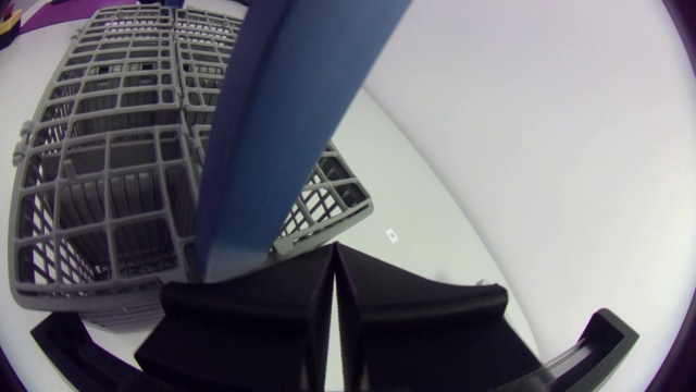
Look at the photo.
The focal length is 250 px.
Check whether the distance from the camera to the surface at (319, 255) exceeds 20 cm. Return a boolean. -> False
Check whether the distance from the camera to the surface at (423, 58) exceeds 20 cm. Return a boolean. -> True
Check whether the distance from the camera to the surface at (405, 40) exceeds 40 cm. Return a boolean. -> True
